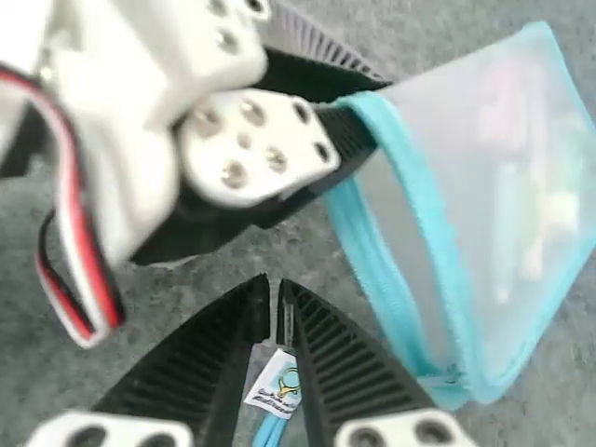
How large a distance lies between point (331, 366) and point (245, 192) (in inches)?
1.74

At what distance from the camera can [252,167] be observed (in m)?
0.08

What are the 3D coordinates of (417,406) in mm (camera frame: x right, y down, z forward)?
(21, 35, 81)

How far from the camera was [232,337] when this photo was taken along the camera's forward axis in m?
0.10

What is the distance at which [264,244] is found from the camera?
8.35 inches

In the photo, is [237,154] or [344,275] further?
[344,275]

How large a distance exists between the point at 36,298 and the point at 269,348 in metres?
0.11

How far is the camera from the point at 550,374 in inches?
9.70

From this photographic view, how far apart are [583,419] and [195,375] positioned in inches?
10.22

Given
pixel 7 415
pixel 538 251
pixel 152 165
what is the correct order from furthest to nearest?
pixel 538 251, pixel 7 415, pixel 152 165

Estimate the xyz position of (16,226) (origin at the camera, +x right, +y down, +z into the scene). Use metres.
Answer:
(-0.129, 0.001, 0.186)

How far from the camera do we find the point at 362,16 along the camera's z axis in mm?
240

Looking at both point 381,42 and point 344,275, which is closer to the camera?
point 344,275

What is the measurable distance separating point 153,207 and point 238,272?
14.0cm

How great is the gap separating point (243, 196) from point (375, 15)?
0.20 meters

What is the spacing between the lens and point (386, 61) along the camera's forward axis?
24.1cm

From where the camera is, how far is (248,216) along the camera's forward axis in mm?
91

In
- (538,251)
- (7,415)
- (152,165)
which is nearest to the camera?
(152,165)

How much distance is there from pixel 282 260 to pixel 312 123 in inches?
4.57

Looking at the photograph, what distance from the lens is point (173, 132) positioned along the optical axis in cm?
7.5

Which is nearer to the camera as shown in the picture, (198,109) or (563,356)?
(198,109)

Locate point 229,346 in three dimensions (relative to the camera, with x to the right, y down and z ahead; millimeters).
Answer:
(-19, 30, 101)

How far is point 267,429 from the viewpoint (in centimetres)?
20.2
